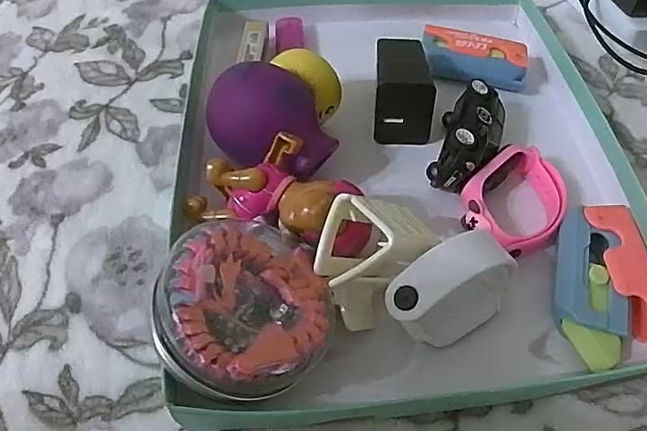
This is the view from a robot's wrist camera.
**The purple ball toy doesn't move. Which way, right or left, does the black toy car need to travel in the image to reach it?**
left

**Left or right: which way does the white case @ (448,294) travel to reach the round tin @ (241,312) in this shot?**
left

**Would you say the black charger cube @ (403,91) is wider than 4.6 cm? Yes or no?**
no

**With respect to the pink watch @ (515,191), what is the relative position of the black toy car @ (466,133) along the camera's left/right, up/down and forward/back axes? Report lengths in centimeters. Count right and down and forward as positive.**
[-3.1, -2.4, -2.4]

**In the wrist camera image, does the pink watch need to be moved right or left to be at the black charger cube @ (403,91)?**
left

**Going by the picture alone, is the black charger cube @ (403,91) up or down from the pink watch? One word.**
up

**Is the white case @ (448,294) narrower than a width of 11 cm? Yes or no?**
yes

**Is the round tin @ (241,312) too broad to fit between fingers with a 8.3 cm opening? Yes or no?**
no

